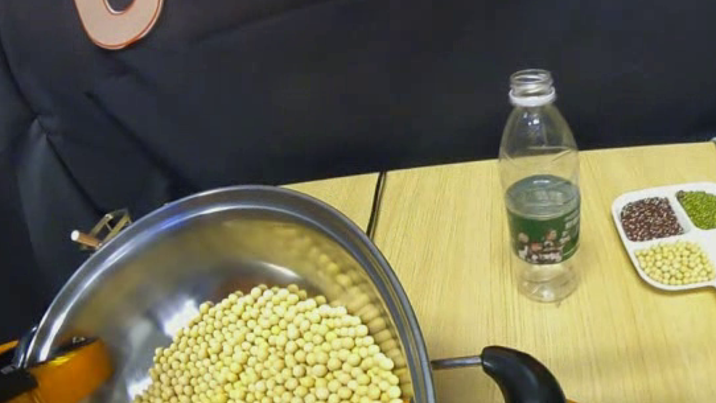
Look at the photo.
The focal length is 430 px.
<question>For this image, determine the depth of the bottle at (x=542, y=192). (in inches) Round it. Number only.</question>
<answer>11</answer>
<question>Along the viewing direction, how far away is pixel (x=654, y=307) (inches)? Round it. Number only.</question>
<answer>11</answer>
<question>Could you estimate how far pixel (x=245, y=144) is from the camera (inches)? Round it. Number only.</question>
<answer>28</answer>
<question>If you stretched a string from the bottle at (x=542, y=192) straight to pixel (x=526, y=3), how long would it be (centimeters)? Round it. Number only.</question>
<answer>37</answer>
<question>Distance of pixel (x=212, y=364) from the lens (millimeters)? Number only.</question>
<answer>209</answer>
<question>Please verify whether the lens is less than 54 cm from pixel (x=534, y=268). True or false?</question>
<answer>true</answer>
